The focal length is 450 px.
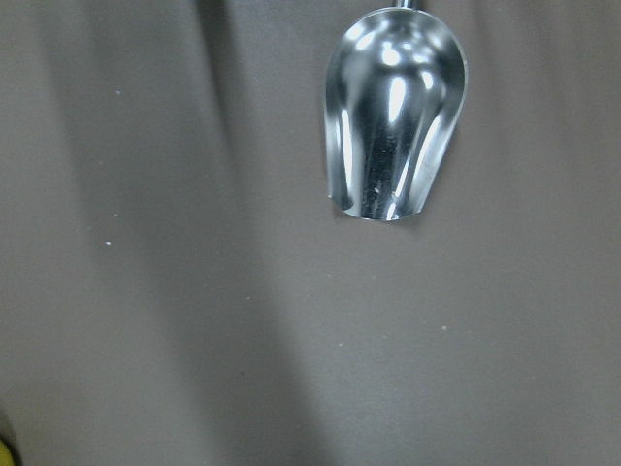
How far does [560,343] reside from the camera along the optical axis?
1.152 feet

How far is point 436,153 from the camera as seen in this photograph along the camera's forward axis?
1.056ft

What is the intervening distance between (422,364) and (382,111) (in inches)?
7.80

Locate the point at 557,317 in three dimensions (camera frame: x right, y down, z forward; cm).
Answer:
(19.2, 6.7, 35.0)

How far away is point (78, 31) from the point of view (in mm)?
345

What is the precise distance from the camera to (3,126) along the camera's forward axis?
1.153 feet

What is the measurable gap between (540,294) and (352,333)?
149 mm

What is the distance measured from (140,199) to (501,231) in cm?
28.2

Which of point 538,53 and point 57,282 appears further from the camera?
point 57,282

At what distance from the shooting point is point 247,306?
1.170ft

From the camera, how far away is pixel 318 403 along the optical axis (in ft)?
1.181

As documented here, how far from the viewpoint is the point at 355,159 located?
12.84 inches

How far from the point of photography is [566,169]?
0.341 meters

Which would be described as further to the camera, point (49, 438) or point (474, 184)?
point (49, 438)

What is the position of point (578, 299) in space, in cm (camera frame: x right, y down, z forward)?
(20.8, 5.3, 34.8)

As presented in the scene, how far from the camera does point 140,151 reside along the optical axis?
35.0 centimetres

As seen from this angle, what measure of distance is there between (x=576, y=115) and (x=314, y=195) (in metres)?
0.207

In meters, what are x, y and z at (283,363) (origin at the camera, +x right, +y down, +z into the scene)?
(-0.022, 0.106, 0.359)

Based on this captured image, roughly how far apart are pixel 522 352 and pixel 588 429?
8.3 cm

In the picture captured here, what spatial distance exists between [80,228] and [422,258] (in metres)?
0.271
